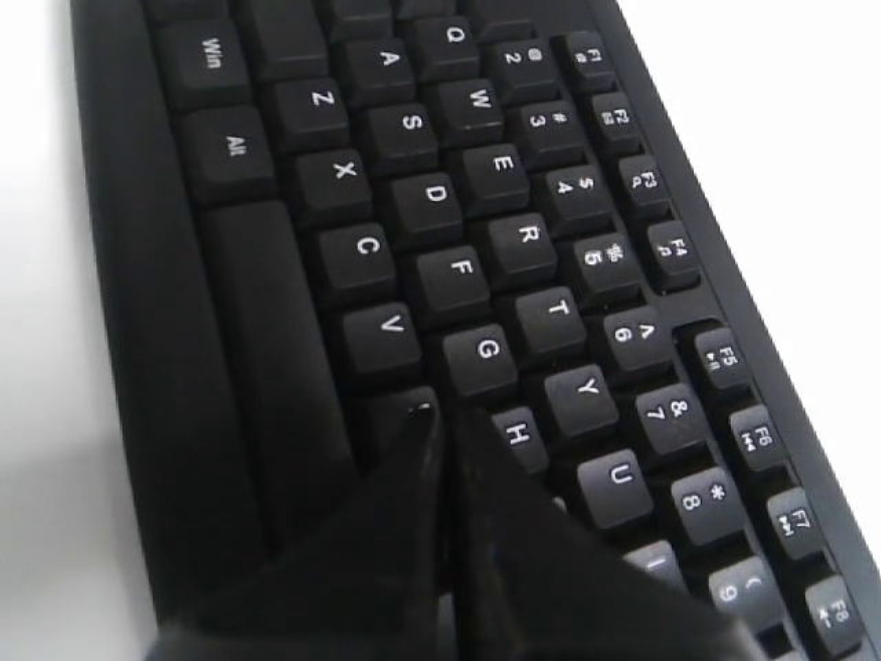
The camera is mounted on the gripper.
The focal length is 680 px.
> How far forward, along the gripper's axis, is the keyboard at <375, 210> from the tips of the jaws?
That'd be 51 millimeters.
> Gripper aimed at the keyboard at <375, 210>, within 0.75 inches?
no
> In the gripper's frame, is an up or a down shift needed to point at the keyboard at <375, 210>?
Move the gripper up.
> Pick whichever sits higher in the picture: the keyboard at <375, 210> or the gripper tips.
In the picture, the keyboard at <375, 210> appears higher than the gripper tips.
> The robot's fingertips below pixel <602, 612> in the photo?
No.
